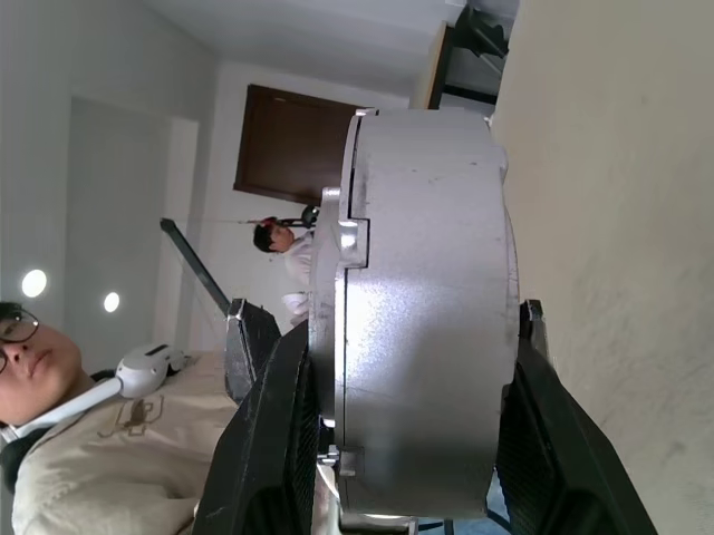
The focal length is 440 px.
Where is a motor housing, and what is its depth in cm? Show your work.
Pixel: (431, 302)
Edges: (335, 311), (518, 315)
Span in pixels = √((518 - 335)² + (315 - 311)²) = 183 px
True span ≈ 2.9 cm
Distance from the camera = focal length × true span / span in pixels = 440 × 2.9 / 183 = 7.0 cm
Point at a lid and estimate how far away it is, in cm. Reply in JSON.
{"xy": [330, 323], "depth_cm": 7.8}
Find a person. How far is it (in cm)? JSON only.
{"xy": [68, 445], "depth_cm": 59.5}
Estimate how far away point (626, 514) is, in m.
0.060
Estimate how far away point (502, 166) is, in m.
0.078
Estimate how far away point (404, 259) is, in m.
0.071
